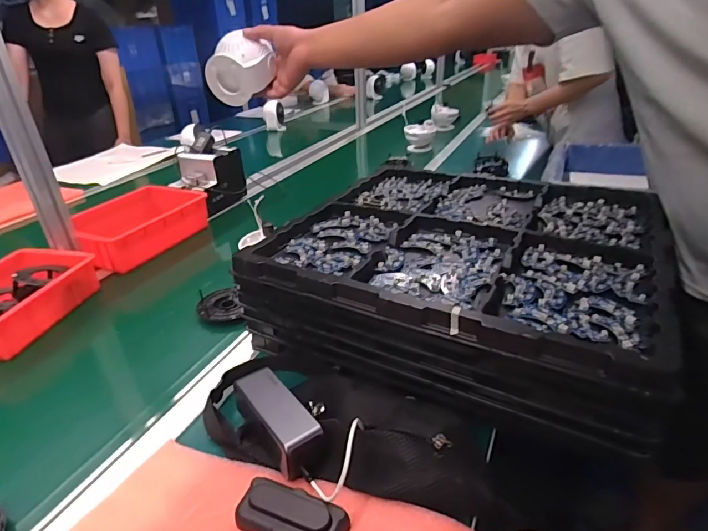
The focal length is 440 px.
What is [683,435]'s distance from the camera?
33.65 inches

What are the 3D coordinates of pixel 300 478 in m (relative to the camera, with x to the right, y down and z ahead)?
(-0.057, 0.225, 0.453)

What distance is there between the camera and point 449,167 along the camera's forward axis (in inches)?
59.68

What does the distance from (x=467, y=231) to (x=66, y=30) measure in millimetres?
1988

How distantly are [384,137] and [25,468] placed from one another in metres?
1.84

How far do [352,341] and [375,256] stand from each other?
0.407 feet

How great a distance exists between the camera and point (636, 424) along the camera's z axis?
421mm

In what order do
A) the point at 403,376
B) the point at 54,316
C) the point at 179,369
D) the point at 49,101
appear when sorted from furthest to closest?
1. the point at 49,101
2. the point at 179,369
3. the point at 54,316
4. the point at 403,376

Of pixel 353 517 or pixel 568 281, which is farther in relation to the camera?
pixel 568 281

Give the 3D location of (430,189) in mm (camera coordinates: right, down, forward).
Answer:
(155, -154, 899)

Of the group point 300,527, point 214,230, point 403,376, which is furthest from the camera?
point 214,230

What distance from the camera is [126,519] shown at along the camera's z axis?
425 millimetres

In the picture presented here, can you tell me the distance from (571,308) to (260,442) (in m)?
0.39

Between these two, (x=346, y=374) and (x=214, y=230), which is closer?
(x=346, y=374)

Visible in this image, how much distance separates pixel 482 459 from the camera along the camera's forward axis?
472mm

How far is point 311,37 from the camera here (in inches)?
30.55

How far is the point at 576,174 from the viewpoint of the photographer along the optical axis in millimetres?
1277

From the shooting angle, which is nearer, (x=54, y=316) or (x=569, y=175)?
(x=54, y=316)

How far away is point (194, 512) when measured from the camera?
0.43 meters

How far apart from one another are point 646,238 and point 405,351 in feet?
1.33

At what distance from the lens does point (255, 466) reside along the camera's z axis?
47.2 cm

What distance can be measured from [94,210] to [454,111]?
5.077 ft

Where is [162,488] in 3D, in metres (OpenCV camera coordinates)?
(-0.205, 0.238, 0.455)
